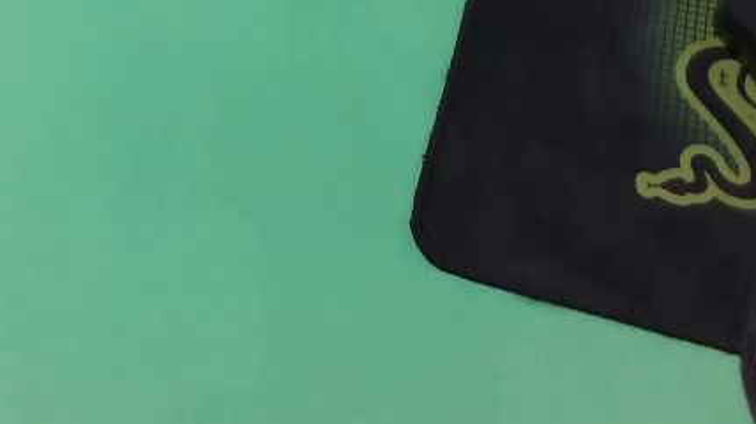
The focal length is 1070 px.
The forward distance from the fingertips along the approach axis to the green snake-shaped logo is 22.8 centimeters.
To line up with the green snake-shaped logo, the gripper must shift right.
